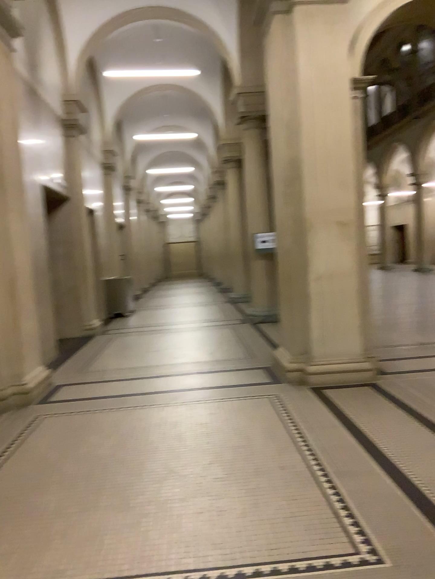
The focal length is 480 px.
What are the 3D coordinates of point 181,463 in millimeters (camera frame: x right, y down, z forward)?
(-245, 1258, 3361)

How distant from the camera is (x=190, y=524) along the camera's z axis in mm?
2598

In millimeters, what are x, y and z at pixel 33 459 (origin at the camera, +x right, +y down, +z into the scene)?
(-1375, 1328, 3637)

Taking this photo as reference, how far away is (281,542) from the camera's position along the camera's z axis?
2.39 m

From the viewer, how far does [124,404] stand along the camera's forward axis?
4.74 metres

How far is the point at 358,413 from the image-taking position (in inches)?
162

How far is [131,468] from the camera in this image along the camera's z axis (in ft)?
11.0

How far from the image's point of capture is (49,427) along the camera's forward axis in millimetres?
4309

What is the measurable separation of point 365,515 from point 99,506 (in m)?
1.50

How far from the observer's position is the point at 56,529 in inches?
103

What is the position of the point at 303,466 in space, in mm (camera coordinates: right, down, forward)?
(579, 1217, 3211)

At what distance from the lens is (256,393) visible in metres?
4.86

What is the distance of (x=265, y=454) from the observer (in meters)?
3.43

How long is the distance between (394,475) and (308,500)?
0.63 m
